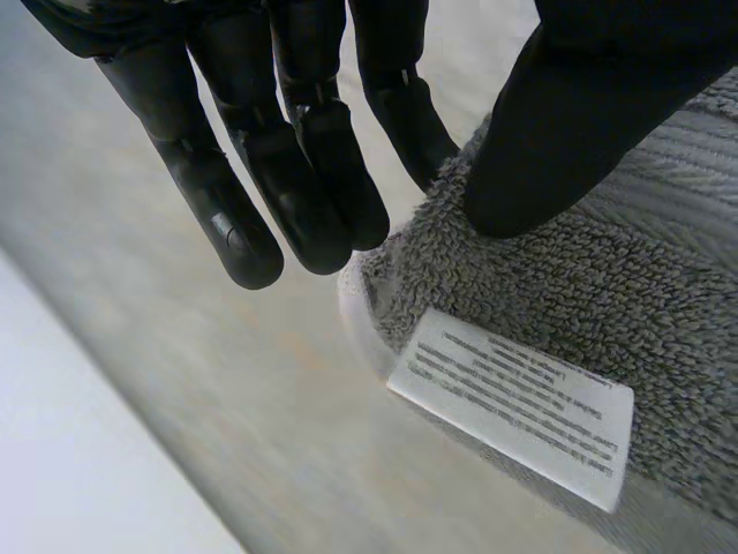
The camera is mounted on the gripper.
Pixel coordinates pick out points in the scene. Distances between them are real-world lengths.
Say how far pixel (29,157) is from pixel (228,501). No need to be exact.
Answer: about 0.70 meters
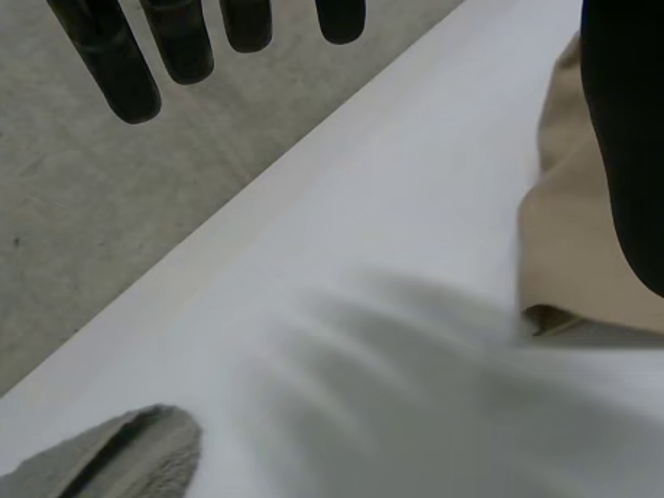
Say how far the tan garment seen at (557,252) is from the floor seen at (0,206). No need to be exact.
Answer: about 0.50 meters
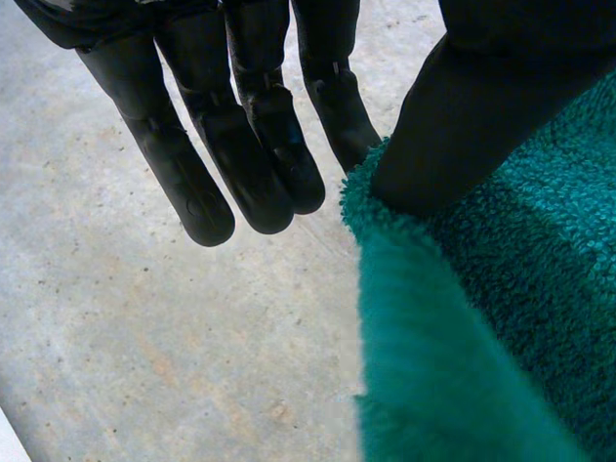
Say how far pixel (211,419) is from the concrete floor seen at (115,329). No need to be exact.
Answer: about 0.22 meters
